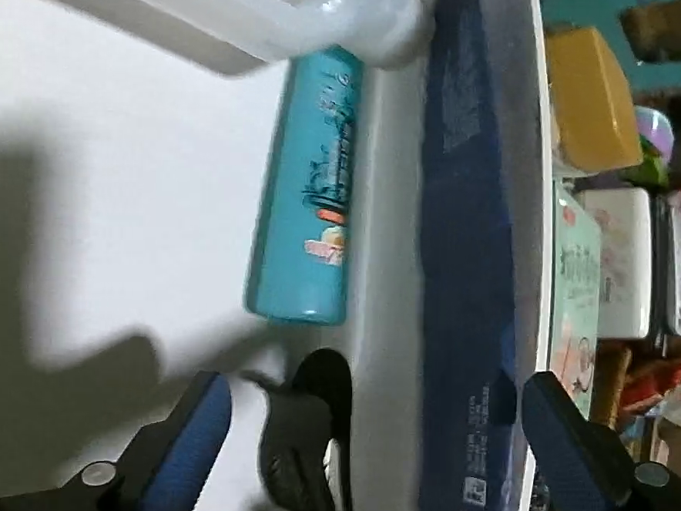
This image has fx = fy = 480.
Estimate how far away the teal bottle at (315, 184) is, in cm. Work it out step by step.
True size ~ 3.6 cm
Edge pixels: (266, 181), (351, 187)
Size in pixels = sqrt((351 - 266)**2 + (187 - 181)**2) = 85 px
Distance from the camera = focal length * true size / size in pixels = 480 * 3.6 / 85 = 20.3 cm
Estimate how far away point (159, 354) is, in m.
0.15
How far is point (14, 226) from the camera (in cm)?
11.7
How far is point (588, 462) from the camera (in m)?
0.08
